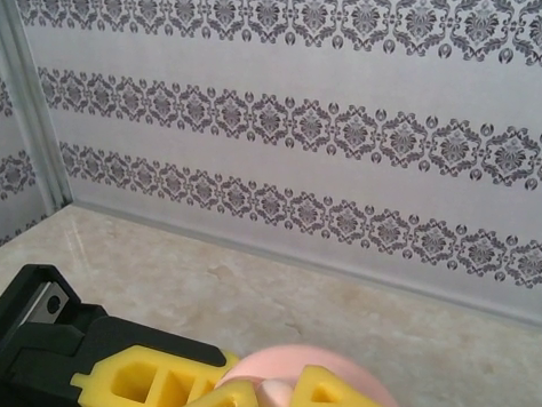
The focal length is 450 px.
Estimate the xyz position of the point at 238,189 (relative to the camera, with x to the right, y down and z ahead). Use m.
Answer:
(-0.050, -0.021, 0.699)

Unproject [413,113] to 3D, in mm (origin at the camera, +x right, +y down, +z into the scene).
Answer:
(167, -105, 534)

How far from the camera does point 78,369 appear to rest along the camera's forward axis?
11.5cm

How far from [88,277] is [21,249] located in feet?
0.503

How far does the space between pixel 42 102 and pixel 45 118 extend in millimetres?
29

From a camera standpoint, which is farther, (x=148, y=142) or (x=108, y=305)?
(x=148, y=142)

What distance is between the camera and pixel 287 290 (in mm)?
620

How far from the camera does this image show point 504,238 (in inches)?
21.64

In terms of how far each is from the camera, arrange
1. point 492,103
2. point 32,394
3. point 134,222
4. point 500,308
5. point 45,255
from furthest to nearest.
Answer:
point 134,222, point 45,255, point 500,308, point 492,103, point 32,394

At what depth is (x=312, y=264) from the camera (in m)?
0.689

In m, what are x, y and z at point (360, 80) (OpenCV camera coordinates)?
(0.106, -0.145, 0.543)

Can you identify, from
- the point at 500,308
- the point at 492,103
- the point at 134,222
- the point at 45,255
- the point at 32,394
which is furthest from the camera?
the point at 134,222

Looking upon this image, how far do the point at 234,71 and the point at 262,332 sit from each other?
1.125 ft

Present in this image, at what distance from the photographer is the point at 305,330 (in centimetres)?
55.5

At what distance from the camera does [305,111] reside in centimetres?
59.2

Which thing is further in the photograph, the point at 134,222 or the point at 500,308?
the point at 134,222

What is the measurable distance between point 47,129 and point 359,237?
23.15 inches

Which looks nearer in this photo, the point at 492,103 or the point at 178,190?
the point at 492,103

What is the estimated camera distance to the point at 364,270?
0.661m

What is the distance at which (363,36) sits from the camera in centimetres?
52.0

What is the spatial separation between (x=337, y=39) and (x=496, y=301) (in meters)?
0.395

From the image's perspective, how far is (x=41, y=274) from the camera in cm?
14.6

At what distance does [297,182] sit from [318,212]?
53 mm
